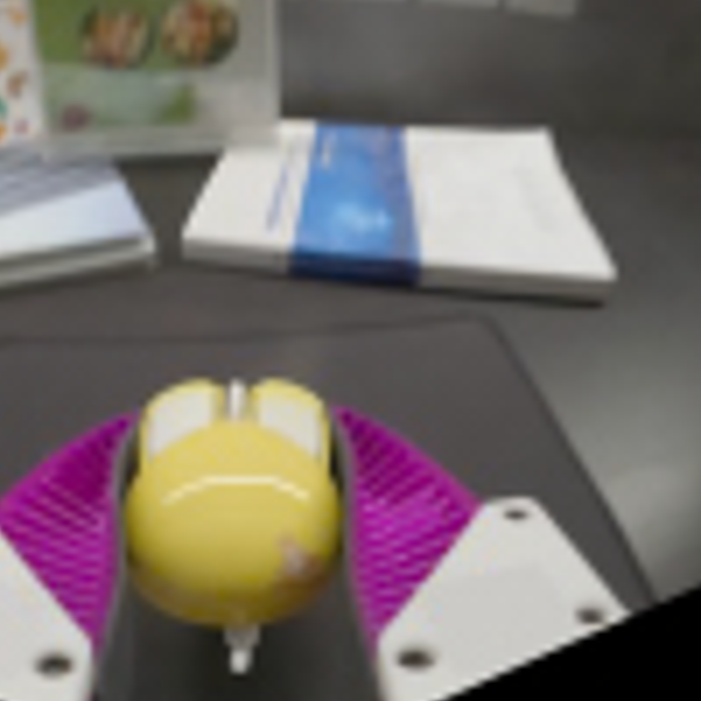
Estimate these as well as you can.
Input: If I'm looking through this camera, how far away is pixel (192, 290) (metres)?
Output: About 0.376 m.
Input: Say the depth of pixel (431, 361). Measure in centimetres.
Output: About 34.7 cm.
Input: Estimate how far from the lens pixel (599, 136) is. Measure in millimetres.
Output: About 684 mm.
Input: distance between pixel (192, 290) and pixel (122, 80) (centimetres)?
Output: About 22.1 cm.
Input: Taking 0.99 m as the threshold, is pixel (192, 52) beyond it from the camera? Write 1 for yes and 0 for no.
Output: 0
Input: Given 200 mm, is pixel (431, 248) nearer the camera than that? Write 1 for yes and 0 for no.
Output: 0
